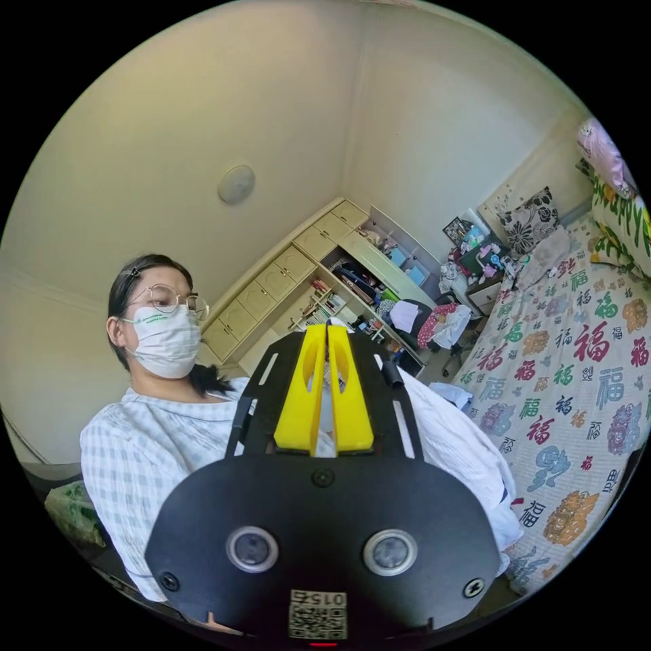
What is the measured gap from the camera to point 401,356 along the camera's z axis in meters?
2.145

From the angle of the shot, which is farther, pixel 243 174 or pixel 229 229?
pixel 229 229

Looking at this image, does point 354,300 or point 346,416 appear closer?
point 346,416

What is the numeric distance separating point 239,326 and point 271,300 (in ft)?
1.737

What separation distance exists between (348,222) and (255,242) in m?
1.315

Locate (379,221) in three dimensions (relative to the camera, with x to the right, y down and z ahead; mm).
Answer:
(756, -1530, 2347)

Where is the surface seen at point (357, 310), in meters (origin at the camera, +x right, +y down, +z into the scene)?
(0.436, -0.288, 2.584)

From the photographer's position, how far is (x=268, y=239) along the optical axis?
2108 millimetres

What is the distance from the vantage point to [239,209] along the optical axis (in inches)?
55.35

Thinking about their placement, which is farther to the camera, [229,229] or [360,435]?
[229,229]

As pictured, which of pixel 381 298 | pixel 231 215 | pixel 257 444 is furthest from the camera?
pixel 381 298

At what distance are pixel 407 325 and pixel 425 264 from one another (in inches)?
48.87

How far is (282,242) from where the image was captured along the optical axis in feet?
7.599

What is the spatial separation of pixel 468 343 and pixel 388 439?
6.107 feet

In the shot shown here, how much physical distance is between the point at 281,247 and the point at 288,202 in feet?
2.037

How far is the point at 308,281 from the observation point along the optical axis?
253.9 centimetres

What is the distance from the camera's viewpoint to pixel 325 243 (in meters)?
2.356

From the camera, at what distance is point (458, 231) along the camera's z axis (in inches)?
58.67

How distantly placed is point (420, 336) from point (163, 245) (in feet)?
7.218

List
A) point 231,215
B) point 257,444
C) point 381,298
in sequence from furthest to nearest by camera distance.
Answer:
point 381,298 → point 231,215 → point 257,444

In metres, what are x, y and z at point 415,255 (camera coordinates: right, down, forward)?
(1.256, -1.056, 2.366)

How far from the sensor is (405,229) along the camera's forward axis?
2126 millimetres

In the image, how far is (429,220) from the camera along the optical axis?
5.705 feet
